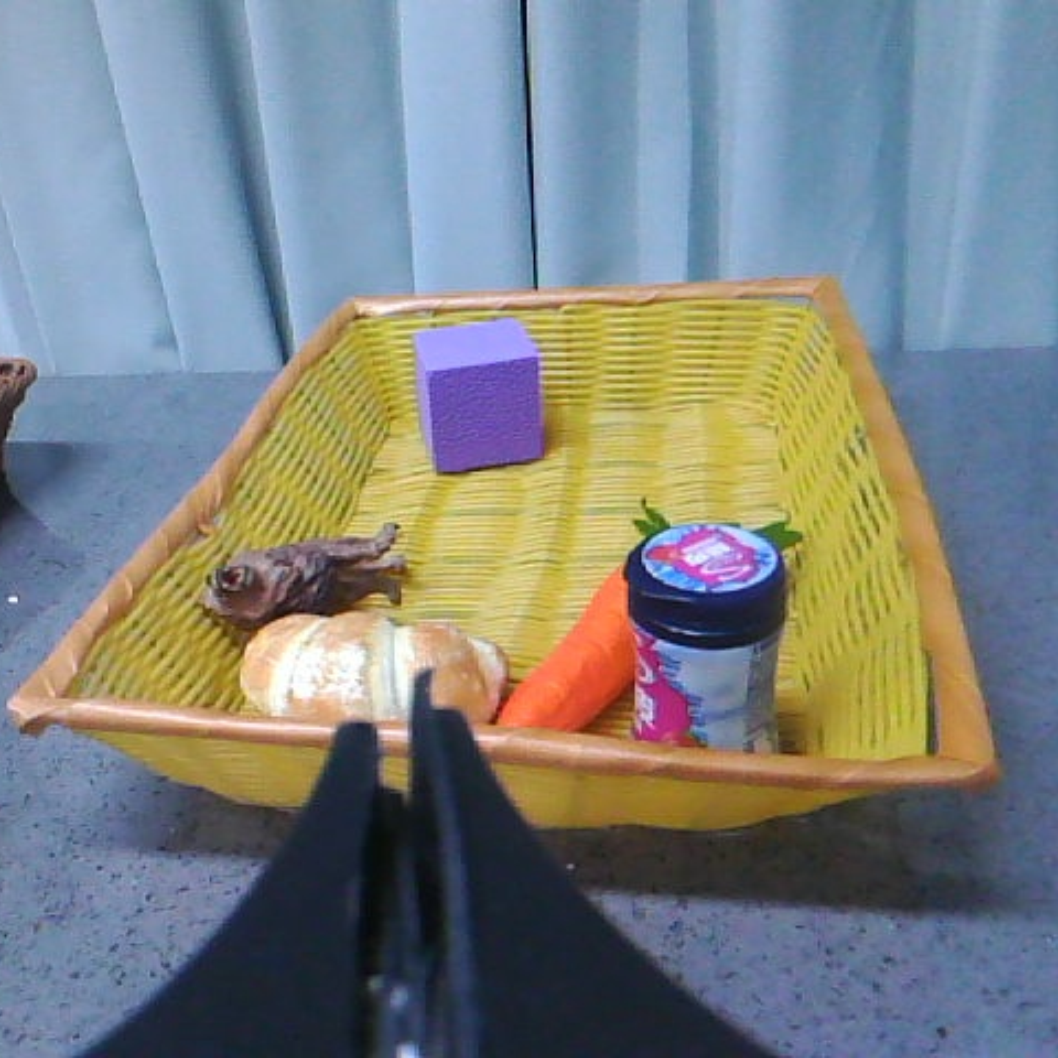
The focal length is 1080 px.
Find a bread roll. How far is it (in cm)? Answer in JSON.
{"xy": [371, 668], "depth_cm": 35.8}
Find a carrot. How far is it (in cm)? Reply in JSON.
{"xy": [571, 653], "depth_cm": 39.0}
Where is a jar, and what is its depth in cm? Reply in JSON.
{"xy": [704, 635], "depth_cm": 32.6}
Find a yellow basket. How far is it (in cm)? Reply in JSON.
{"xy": [567, 761], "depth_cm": 30.4}
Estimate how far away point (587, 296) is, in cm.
62.7
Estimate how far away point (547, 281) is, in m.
0.753
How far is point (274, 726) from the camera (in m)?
0.323
